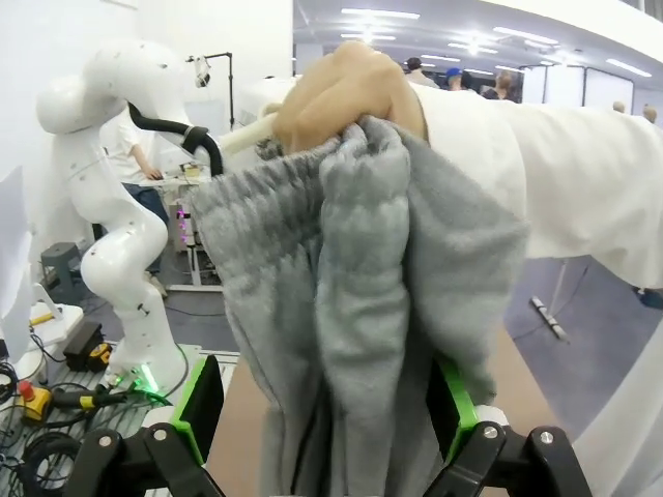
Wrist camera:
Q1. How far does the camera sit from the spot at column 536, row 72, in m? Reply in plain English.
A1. From the viewpoint of this photo, the spot at column 536, row 72 is 5.33 metres away.

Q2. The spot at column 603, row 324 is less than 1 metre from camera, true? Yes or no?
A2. no

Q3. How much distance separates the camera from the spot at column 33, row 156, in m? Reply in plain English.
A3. The spot at column 33, row 156 has a depth from the camera of 2.24 metres.

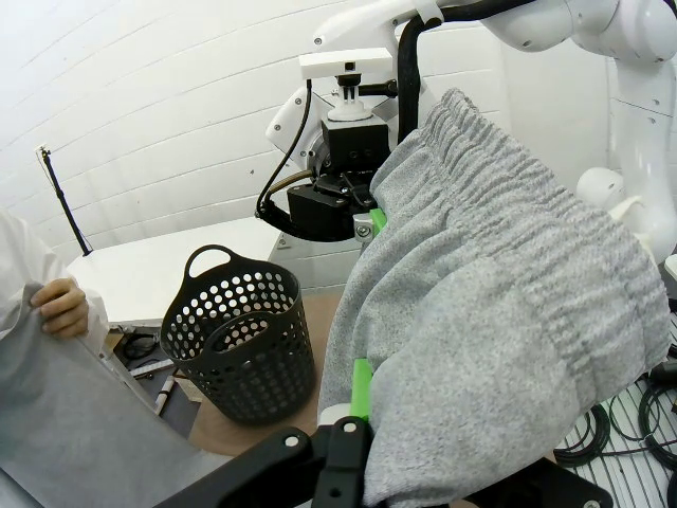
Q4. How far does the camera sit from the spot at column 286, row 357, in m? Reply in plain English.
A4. From the viewpoint of this photo, the spot at column 286, row 357 is 0.57 metres away.

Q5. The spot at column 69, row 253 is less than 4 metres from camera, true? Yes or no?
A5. yes

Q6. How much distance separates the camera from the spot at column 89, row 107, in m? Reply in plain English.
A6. The spot at column 89, row 107 has a depth from the camera of 1.57 metres.

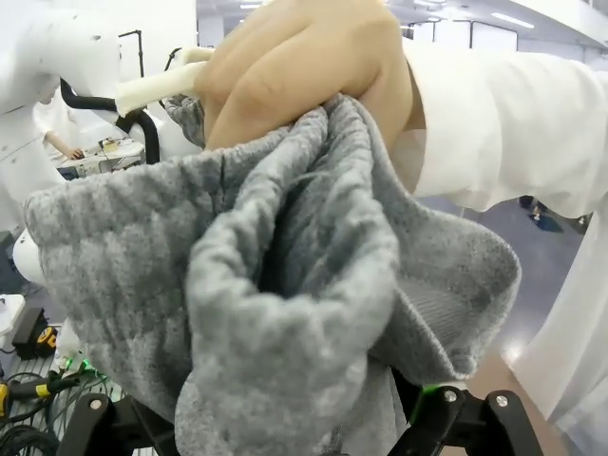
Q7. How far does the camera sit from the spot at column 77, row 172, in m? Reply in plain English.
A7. From the viewpoint of this photo, the spot at column 77, row 172 is 2.08 metres away.

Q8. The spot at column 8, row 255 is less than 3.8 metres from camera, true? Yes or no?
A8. yes

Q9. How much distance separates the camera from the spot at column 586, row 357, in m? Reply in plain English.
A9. The spot at column 586, row 357 has a depth from the camera of 0.36 metres.

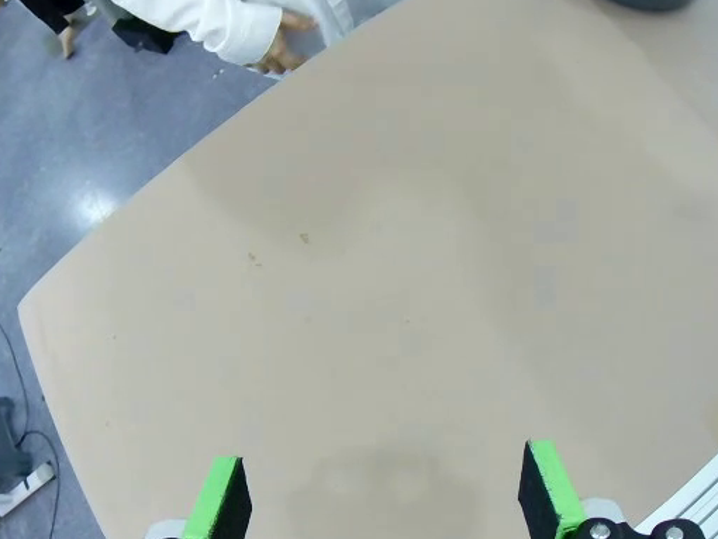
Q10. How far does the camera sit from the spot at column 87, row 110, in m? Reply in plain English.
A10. From the viewpoint of this photo, the spot at column 87, row 110 is 1.88 metres away.

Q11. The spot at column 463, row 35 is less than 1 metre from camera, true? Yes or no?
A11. yes

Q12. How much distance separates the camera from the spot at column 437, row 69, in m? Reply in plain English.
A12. The spot at column 437, row 69 has a depth from the camera of 0.52 metres.

